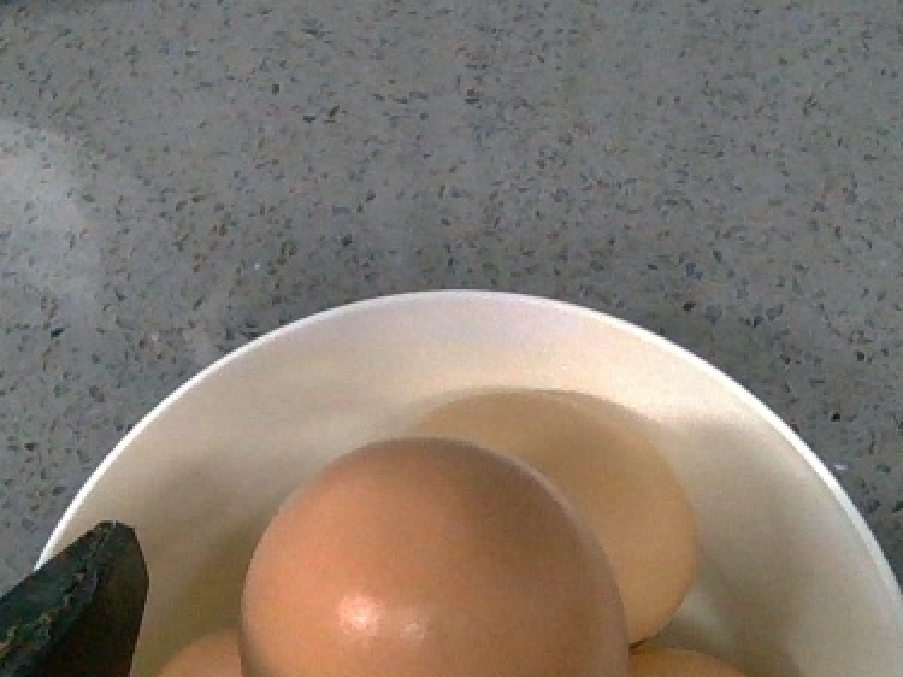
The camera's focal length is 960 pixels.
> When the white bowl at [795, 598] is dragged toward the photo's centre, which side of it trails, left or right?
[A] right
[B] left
A
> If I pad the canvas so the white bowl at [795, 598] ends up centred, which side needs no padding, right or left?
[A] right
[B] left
B
